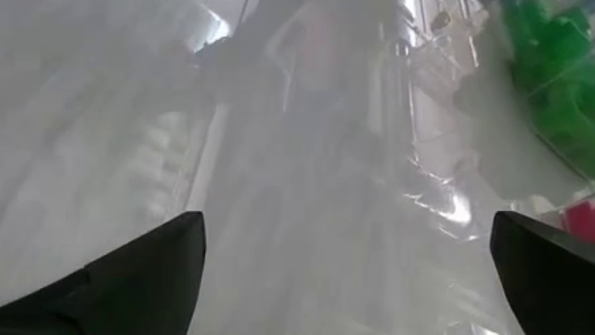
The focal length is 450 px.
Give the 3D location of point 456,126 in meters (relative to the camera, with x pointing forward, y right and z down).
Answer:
(0.300, 0.108, -0.028)

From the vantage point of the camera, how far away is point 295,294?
0.483 feet

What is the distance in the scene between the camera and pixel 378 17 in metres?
0.30

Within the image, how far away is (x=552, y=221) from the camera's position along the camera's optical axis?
1.103 feet

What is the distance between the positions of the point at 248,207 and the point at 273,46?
86mm

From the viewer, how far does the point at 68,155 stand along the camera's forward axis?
119mm

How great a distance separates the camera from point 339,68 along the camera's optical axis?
23.3 cm

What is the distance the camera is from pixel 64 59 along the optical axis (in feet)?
0.43

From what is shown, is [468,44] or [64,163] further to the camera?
[468,44]

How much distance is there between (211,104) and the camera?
6.35 inches

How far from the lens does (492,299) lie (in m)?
0.23

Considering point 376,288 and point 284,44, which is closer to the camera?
point 376,288

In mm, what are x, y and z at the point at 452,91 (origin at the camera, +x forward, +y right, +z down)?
(322, 113, -55)

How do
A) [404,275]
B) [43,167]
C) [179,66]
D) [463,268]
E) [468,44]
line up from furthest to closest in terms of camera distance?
1. [468,44]
2. [463,268]
3. [404,275]
4. [179,66]
5. [43,167]

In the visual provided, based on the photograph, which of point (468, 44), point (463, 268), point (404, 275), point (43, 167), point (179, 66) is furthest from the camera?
point (468, 44)

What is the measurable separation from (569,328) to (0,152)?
129mm

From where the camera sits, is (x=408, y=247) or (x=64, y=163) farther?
(x=408, y=247)

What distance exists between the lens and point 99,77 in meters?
0.14

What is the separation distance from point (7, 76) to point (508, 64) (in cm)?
45.7

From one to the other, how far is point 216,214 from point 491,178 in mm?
222

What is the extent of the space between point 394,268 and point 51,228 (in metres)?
0.13

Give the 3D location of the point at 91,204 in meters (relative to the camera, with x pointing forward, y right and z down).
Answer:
(0.117, -0.054, 0.010)

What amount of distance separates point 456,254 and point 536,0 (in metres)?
0.37
